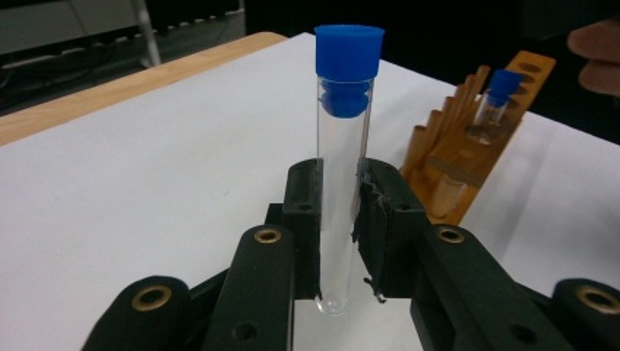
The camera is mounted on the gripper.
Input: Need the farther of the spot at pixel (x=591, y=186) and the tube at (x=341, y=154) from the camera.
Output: spot at pixel (x=591, y=186)
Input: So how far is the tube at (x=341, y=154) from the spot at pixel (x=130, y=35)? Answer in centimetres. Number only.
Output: 234
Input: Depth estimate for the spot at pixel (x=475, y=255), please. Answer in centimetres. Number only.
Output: 7
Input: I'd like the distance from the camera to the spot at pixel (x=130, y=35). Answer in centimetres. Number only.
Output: 195
